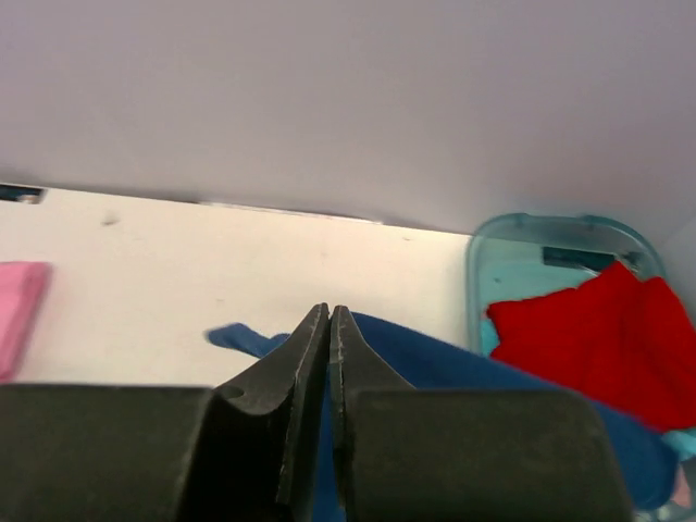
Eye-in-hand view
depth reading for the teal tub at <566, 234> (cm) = 62.4
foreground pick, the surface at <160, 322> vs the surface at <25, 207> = surface at <160, 322>
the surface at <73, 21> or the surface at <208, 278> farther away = surface at <208, 278>
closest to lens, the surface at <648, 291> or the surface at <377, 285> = surface at <648, 291>
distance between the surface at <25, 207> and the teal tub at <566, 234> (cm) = 91.8
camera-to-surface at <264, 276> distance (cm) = 66.8
